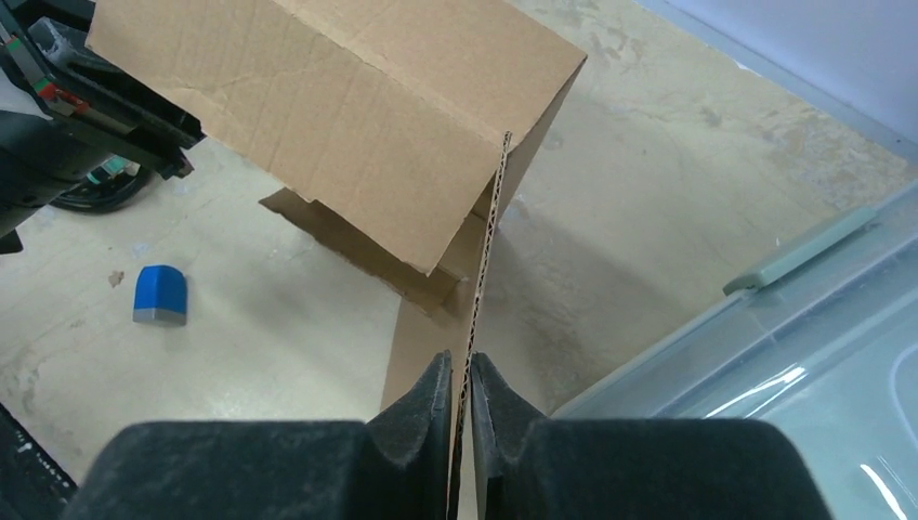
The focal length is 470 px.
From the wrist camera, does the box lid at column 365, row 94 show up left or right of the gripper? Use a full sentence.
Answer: In this image, the box lid at column 365, row 94 sits on the gripper's left.
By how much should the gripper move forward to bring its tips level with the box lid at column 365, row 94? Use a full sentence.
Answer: Along where the gripper points, the separation between its tips and the box lid at column 365, row 94 is 8.4 cm.
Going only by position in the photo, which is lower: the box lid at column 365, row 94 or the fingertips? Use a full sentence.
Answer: In the photo, the fingertips appear lower than the box lid at column 365, row 94.
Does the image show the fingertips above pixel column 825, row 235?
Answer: No.
